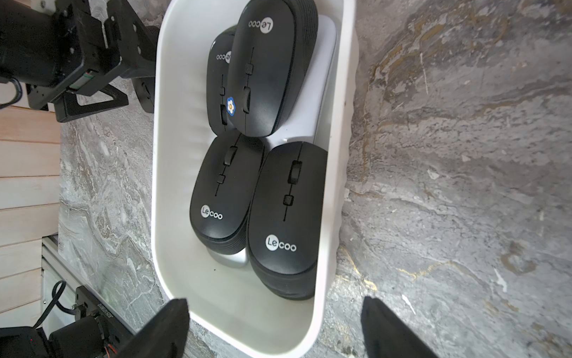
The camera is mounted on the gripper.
Looking at this photo, what's the depth of the point at column 300, row 158?
a: 9 centimetres
b: 16 centimetres
b

distance from camera to the point at column 401, row 120?
a: 17 centimetres
b: 24 centimetres
a

From the camera, how far is the point at column 94, row 189?
a: 6 centimetres
b: 21 centimetres
c: 11 centimetres
d: 40 centimetres
d

whether the point at column 181, row 91 is farther from the viewer than the point at column 551, row 222
a: No
b: Yes
b

